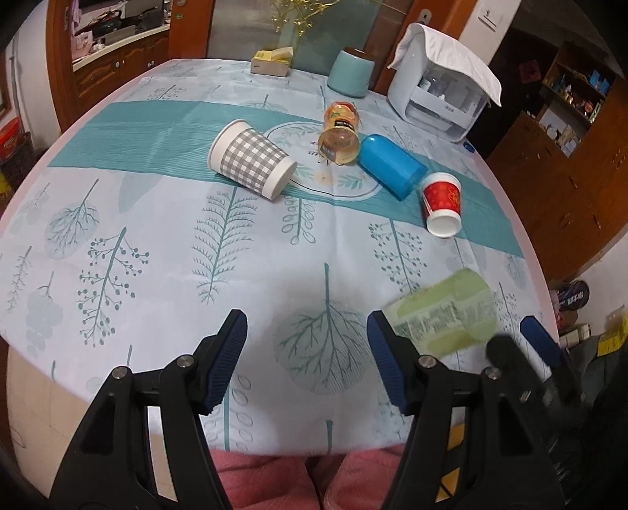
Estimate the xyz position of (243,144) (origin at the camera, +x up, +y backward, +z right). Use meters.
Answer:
(0.117, -0.249, -0.073)

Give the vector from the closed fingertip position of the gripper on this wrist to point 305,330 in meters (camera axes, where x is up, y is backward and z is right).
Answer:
(-0.044, -0.091, -0.002)

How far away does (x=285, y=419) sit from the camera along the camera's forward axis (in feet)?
0.56

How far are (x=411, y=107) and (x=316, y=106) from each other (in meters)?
0.30

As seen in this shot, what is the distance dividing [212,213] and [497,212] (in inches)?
25.87

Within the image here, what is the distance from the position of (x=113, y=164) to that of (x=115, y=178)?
1.51 inches

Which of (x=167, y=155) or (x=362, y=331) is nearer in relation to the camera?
(x=362, y=331)

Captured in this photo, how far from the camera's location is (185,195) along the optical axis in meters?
0.27

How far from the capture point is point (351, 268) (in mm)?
273

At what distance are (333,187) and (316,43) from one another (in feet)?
2.21

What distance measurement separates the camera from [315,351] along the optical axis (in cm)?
21.2

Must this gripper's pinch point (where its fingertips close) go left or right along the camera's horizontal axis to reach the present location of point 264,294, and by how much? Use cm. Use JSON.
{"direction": "left", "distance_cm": 4.2}

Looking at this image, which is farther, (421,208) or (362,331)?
(421,208)

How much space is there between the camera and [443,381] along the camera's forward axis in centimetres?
6.6

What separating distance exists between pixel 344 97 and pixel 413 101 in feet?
0.65

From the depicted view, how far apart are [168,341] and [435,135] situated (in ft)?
2.73

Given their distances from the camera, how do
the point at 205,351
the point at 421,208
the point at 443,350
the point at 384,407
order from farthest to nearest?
the point at 421,208, the point at 384,407, the point at 443,350, the point at 205,351

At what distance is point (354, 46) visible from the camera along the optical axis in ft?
2.02

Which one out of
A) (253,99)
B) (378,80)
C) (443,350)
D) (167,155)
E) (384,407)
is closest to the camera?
(443,350)

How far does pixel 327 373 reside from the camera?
0.20 meters

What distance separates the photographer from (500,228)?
1.470 feet

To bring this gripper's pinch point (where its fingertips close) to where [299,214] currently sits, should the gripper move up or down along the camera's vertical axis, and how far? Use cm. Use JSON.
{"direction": "up", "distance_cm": 7.6}

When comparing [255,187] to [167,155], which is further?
[167,155]

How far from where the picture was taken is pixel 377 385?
206 millimetres

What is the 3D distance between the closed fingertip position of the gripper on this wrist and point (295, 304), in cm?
10.6

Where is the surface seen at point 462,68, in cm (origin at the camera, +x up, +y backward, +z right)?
(47.5, -40.3, 41.2)

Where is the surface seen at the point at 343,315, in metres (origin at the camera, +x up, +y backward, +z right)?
(-0.069, -0.239, 0.037)
